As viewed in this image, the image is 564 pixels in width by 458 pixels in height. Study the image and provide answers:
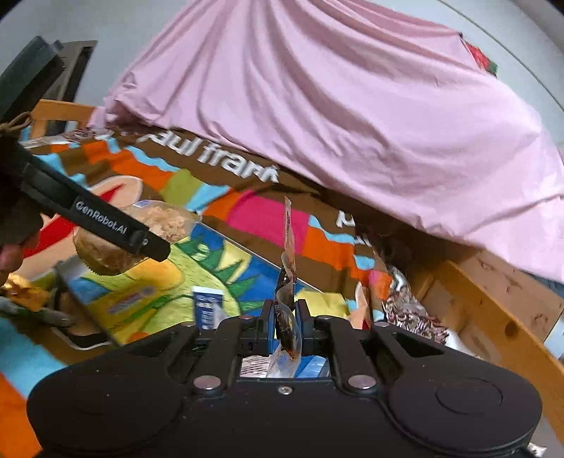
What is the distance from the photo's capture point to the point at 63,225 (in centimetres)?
31.6

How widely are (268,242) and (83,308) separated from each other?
320mm

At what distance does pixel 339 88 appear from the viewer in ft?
1.828

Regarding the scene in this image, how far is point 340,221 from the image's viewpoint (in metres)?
0.559

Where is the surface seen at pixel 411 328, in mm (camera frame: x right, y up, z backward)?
(209, -142, -386)

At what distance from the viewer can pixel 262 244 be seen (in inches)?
18.16

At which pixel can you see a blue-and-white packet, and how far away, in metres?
(208, 306), 0.331 metres

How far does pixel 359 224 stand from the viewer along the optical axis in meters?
0.662

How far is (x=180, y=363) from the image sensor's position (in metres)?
0.067

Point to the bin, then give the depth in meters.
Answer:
(170, 282), 0.350 meters

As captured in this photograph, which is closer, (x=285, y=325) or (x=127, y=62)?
(x=285, y=325)

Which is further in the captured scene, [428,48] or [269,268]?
[428,48]

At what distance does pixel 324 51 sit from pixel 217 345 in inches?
30.33

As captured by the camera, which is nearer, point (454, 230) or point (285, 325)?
point (285, 325)

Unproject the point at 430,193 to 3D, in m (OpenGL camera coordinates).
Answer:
(0.317, 0.109, -0.509)

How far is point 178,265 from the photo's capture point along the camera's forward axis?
1.266 ft

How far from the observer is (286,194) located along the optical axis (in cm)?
55.1

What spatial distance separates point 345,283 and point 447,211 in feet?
0.943

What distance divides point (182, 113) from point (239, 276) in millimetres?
575
